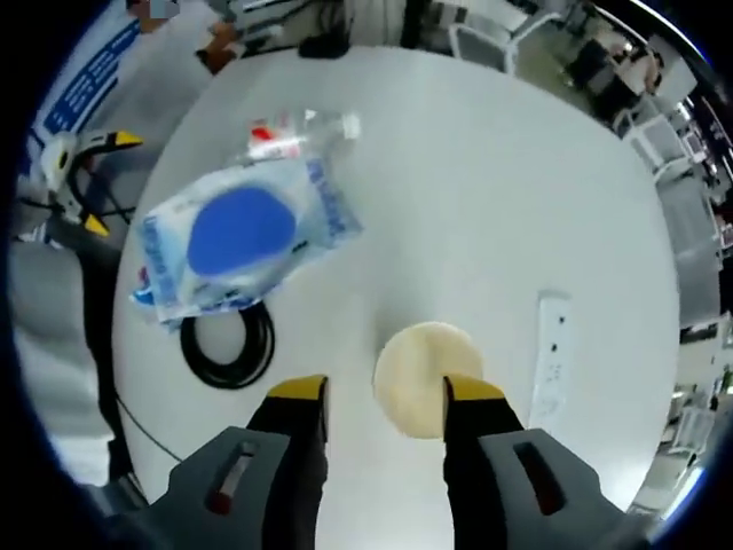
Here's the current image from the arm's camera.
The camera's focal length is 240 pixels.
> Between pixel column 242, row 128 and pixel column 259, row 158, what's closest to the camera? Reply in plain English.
The nearer one is pixel column 259, row 158.
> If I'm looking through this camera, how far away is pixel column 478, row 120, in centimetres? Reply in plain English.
The depth is 28 cm.
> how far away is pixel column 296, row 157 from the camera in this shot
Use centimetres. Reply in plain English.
The camera is 22 cm from pixel column 296, row 157.
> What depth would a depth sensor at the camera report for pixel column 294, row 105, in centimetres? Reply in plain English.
Depth: 27 cm.
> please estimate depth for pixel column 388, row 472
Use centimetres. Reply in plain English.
The depth is 17 cm.
